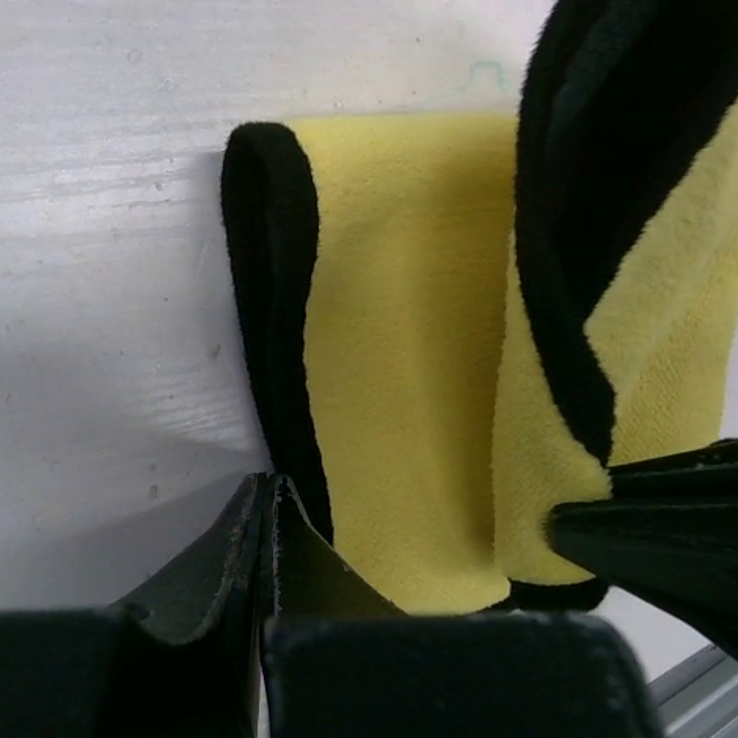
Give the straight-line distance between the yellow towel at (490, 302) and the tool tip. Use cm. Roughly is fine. That's about 7 centimetres.
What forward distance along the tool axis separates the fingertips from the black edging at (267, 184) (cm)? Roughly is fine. 4 centimetres ahead.
